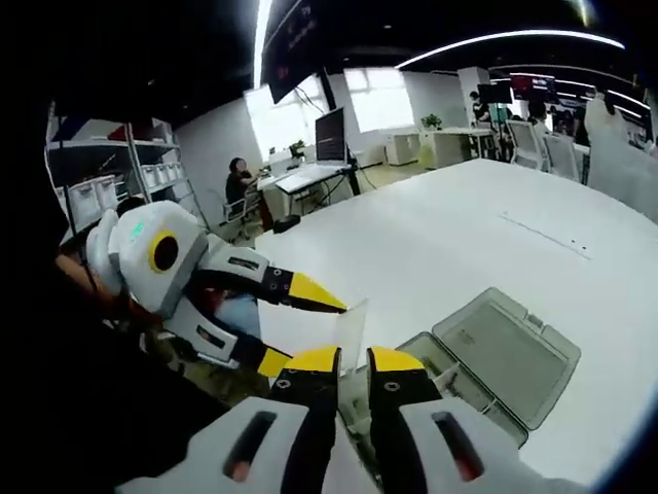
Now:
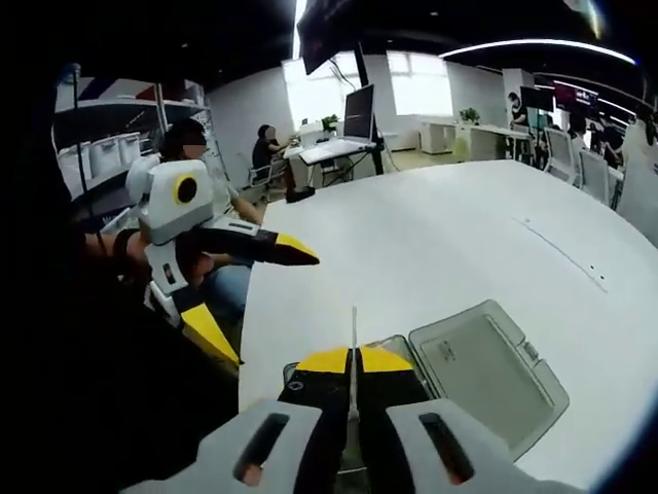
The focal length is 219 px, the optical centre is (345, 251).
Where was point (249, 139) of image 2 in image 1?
[220, 174]
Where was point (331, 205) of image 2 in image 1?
[318, 230]
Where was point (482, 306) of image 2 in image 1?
[485, 293]
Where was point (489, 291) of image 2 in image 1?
[486, 280]
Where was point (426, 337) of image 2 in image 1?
[445, 329]
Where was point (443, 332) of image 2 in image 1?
[458, 322]
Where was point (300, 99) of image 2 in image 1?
[264, 128]
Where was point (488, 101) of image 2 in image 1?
[447, 104]
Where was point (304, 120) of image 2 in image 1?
[272, 150]
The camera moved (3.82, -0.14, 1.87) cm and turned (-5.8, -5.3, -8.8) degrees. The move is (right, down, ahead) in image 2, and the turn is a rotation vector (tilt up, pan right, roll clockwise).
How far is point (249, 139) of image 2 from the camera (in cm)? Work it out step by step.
In image 1: (220, 174)
Lens distortion: too large to triangulate
Depth by eye ≈ 389.4 cm
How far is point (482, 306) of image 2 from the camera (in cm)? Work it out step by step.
In image 1: (485, 293)
Lens distortion: too large to triangulate
Depth by eye ≈ 20.5 cm
